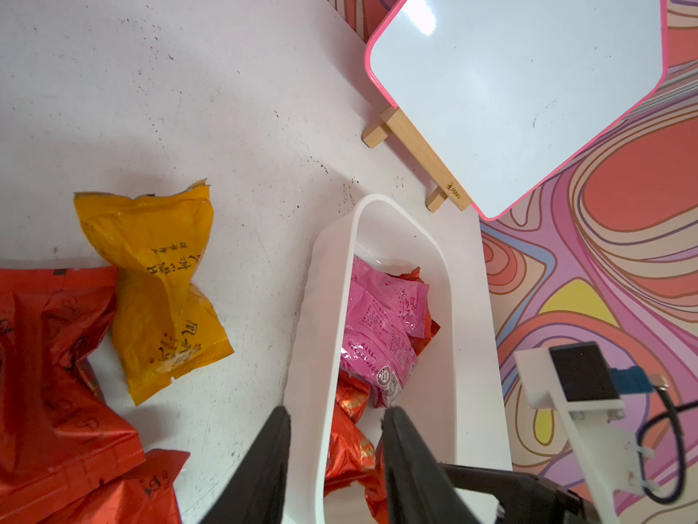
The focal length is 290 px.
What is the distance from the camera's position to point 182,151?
19.7 centimetres

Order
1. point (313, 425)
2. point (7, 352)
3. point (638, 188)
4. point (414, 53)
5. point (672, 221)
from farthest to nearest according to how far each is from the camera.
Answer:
1. point (638, 188)
2. point (672, 221)
3. point (414, 53)
4. point (313, 425)
5. point (7, 352)

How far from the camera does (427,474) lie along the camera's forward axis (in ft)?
0.220

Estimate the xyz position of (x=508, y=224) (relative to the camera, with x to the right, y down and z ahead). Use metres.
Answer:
(0.360, -0.081, 0.683)

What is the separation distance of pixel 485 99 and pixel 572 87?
12.2cm

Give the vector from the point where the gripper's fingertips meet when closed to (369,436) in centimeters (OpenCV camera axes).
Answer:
(2.2, 9.9, 17.3)

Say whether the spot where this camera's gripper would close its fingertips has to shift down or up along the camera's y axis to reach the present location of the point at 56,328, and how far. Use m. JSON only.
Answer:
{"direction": "up", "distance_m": 0.022}

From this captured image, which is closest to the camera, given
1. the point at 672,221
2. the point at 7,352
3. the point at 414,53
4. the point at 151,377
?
the point at 7,352

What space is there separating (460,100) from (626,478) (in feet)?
1.138

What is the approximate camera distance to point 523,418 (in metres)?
0.588

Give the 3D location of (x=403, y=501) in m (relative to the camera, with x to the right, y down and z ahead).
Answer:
(0.013, 0.057, 0.075)

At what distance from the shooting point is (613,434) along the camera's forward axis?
0.558ft

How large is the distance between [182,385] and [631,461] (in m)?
0.251

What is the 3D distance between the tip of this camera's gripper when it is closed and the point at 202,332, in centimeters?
9.6

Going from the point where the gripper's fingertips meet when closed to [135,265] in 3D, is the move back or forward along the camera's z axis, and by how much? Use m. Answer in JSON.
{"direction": "forward", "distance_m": 0.027}

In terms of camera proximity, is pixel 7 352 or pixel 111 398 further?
pixel 111 398

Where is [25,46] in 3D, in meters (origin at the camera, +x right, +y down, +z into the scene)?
(-0.172, -0.107, 0.146)

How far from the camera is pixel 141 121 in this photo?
181 millimetres

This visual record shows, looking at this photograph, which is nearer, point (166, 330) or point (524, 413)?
point (166, 330)

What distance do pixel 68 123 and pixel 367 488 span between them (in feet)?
0.945

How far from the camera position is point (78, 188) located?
5.98 inches

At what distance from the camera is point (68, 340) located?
4.91 inches

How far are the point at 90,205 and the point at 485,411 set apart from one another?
0.547 m

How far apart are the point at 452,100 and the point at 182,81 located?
290mm

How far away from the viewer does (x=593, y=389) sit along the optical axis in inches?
6.93

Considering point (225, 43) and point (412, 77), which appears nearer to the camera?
point (225, 43)

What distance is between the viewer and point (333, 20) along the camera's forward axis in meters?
0.373
